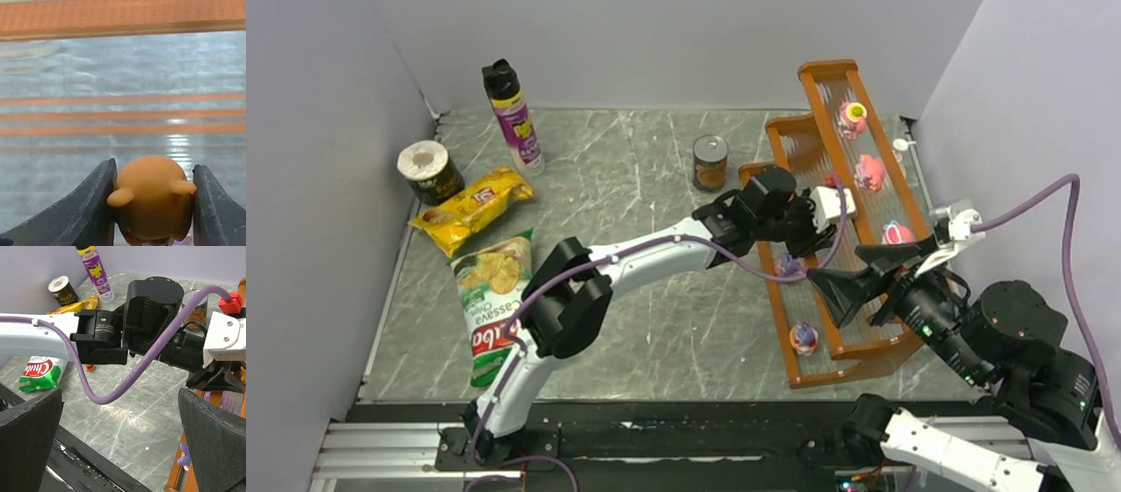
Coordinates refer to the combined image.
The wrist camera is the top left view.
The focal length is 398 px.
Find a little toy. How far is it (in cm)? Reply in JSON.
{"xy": [152, 203], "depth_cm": 11.9}
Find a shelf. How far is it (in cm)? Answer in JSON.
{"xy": [175, 12], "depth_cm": 18.1}
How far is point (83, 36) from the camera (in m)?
0.188
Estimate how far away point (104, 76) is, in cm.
36.0
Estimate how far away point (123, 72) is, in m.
0.359
